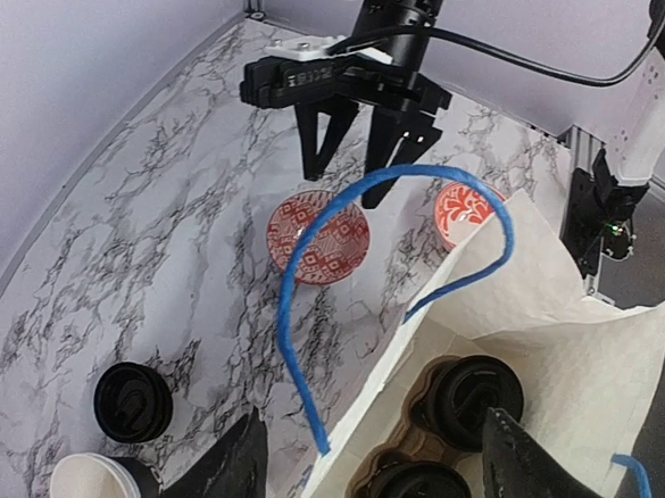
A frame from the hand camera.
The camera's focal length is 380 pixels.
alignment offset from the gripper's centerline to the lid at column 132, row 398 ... Left by 263 mm, down by 219 mm.
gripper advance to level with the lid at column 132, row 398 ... 169 mm.
